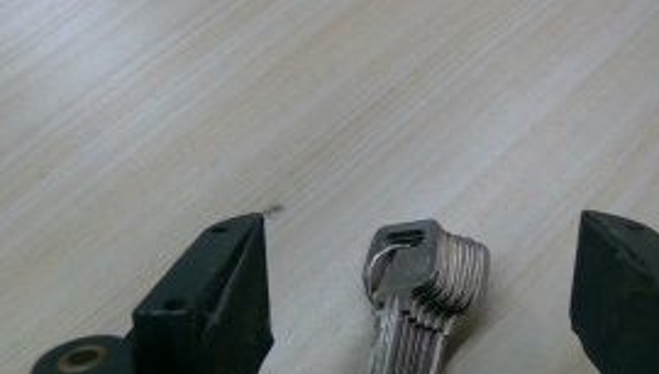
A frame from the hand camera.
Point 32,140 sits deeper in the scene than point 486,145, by 1.5in.
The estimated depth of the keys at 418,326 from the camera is 4.9in.
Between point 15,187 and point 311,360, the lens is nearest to point 311,360.
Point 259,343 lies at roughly 3.7in from the camera.
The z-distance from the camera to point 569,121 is 6.1in.
